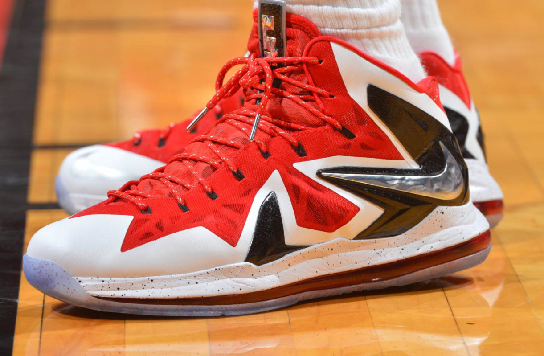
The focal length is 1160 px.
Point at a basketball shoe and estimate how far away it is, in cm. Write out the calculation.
Location: (278, 193)
Endpoints: (30, 281), (451, 134)
Size in the image = sqrt((451 - 30)**2 + (281 - 134)**2) = 446 px
Actual size ~ 32.0 cm
Depth = focal length * actual size / size in the image = 1160 * 32.0 / 446 = 83.2 cm
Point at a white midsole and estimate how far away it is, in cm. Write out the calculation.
Location: (300, 261)
Endpoints: (91, 294), (485, 225)
Size in the image = sqrt((485 - 91)**2 + (294 - 225)**2) = 400 px
Actual size ~ 29.2 cm
Depth = focal length * actual size / size in the image = 1160 * 29.2 / 400 = 84.7 cm
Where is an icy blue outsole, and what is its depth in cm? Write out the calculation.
Location: (78, 297)
Endpoints: (36, 287), (486, 255)
Size in the image = sqrt((486 - 36)**2 + (287 - 255)**2) = 451 px
Actual size ~ 32.2 cm
Depth = focal length * actual size / size in the image = 1160 * 32.2 / 451 = 82.8 cm
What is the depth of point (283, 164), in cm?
82.7
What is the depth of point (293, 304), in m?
0.86
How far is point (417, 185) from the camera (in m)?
0.85
